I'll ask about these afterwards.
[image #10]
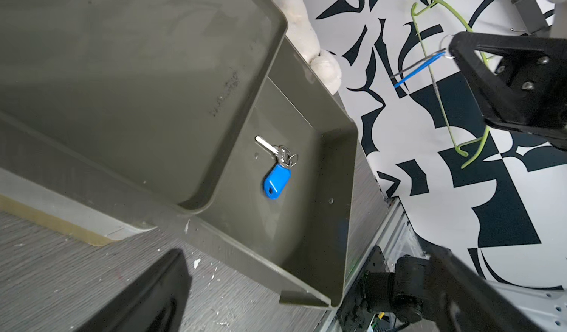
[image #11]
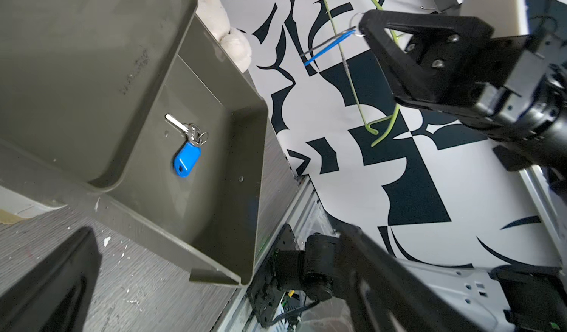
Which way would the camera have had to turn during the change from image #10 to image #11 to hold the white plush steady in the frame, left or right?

left

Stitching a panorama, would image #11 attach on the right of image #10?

yes

